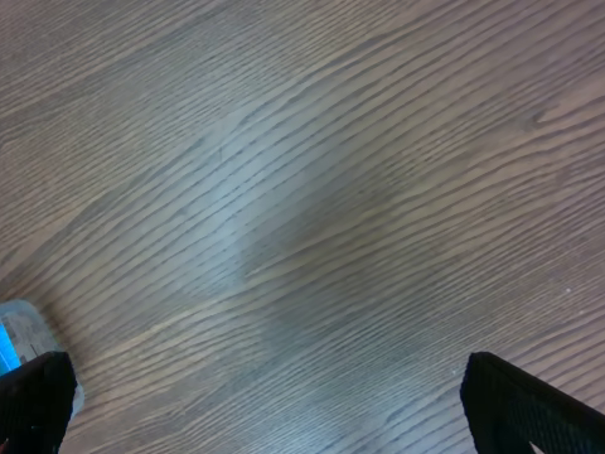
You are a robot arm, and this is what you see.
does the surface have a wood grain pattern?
yes, there are wavy grain lines running across it.

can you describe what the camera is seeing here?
it's a close view of a brown wood-grain surface, mostly bare, with a soft patch of light reflecting off the middle. two dark gripper tips poke in at the bottom corners. by the left one there's a pale, see-through-looking item with a bit of bright blue, partly cut off by the frame.

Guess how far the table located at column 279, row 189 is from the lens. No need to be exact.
34 cm

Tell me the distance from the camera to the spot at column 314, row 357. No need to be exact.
36 cm

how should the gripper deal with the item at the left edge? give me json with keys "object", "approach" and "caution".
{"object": "pale, see-through-looking item with a bright blue part", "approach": "move the camera left to see all of it, then line up the open fingers on either side and close slowly", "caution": "the left finger is right by it and hides part of it, so avoid bumping it, and grip gently since its material isn't clear"}

